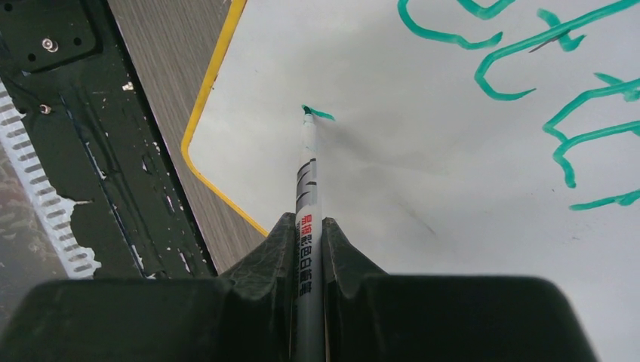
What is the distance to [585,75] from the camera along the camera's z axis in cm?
10.5

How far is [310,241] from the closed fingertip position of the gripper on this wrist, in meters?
0.035

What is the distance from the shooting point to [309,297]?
9.8cm

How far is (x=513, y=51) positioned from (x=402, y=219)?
0.104 metres

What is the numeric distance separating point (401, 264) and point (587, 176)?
0.120 m

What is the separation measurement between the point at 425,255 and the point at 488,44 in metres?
0.127

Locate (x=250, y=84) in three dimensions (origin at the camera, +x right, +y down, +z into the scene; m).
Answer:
(-0.038, -0.058, 0.189)

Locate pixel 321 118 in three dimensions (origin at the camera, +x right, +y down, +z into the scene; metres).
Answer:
(0.003, -0.035, 0.172)

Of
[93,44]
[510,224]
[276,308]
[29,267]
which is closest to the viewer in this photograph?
[276,308]

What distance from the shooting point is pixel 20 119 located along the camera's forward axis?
28.1cm

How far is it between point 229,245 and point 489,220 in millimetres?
224

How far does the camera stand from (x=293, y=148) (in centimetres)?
20.0

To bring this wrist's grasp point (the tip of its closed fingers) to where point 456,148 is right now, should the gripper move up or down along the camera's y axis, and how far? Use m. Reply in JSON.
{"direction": "up", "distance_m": 0.034}

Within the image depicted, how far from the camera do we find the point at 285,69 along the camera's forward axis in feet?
0.552

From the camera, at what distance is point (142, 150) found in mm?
289

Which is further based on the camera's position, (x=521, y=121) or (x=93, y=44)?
(x=93, y=44)

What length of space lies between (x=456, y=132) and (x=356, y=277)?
89 mm

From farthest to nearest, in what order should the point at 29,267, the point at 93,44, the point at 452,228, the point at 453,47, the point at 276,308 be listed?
the point at 29,267, the point at 93,44, the point at 452,228, the point at 453,47, the point at 276,308

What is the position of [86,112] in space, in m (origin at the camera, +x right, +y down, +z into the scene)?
(-0.200, -0.063, 0.282)

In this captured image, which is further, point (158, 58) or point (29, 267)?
point (29, 267)

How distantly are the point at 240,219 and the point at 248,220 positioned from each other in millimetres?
14

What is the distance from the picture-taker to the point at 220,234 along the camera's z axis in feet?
0.996

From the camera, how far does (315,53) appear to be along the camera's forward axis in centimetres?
15.2

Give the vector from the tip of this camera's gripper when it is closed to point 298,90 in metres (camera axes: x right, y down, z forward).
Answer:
(-0.006, -0.068, 0.021)

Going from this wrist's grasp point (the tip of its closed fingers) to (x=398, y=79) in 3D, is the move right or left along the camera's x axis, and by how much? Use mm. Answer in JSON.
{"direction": "right", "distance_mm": 38}

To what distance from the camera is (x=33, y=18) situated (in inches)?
10.42
